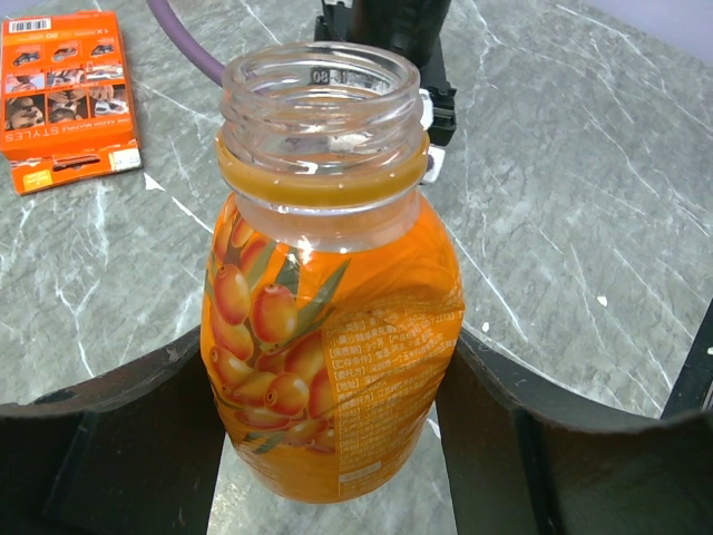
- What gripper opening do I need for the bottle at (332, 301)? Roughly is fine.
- 6 centimeters.
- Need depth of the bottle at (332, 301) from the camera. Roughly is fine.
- 8 centimeters.
